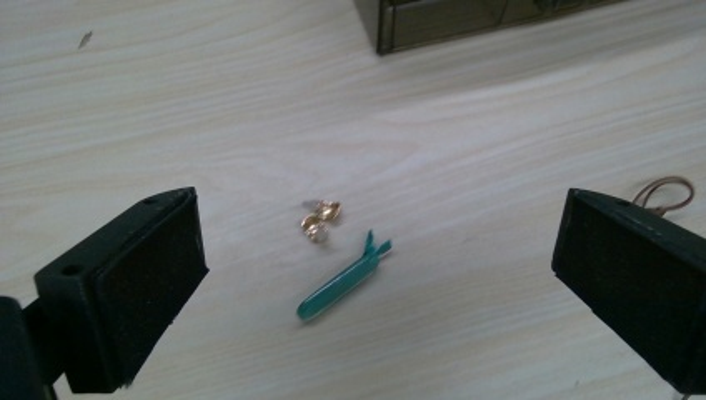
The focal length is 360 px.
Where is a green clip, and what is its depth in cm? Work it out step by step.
Position in the image: (343, 279)
Edges: (305, 321), (377, 245)
Apparent span = √((377 - 305)² + (321 - 245)²) = 105 px
Actual span ≈ 4.9 cm
Distance = focal length × actual span / apparent span = 360 × 4.9 / 105 = 16.8 cm
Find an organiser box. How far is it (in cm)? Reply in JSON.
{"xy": [465, 20], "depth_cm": 22.1}
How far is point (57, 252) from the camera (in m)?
0.184
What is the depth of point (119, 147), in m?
0.209
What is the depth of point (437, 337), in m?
0.163
